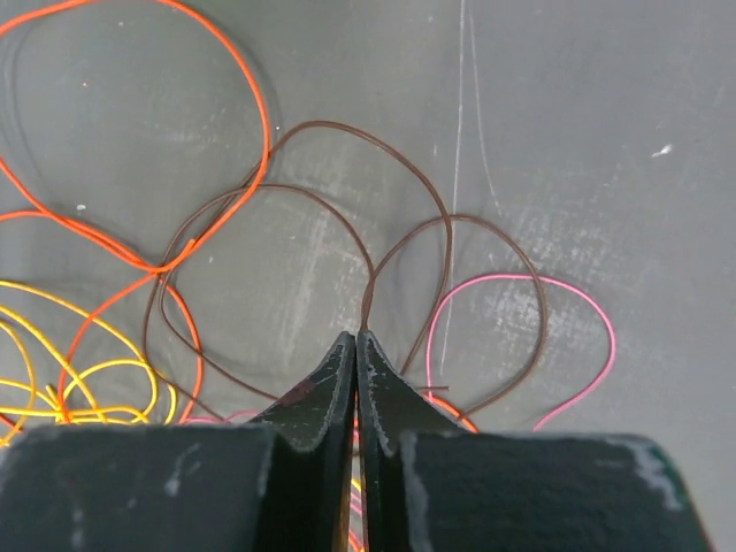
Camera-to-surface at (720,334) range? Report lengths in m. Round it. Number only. 0.18
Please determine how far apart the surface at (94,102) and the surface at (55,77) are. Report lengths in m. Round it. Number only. 0.02
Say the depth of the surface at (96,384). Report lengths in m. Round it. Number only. 0.22
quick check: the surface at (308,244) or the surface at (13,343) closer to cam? surface at (308,244)
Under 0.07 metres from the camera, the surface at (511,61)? no
